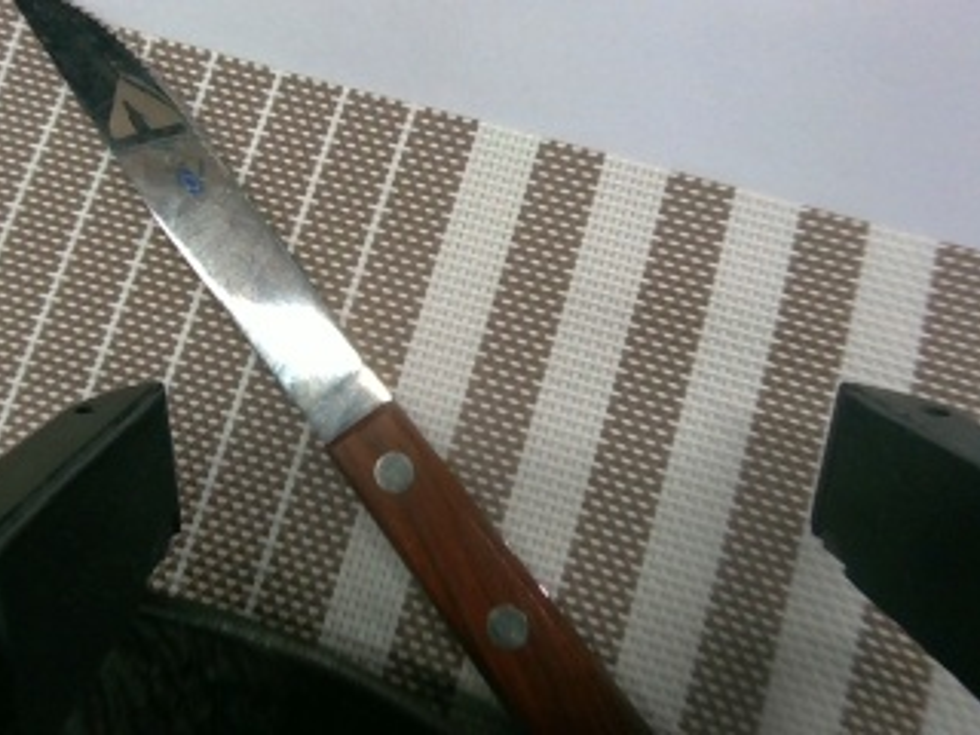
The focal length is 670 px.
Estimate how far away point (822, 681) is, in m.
0.100
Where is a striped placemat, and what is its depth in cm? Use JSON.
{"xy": [614, 316], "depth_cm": 11.0}
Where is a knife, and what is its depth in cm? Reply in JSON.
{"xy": [552, 681], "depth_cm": 9.3}
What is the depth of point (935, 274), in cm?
10.9
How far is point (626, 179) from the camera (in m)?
0.114
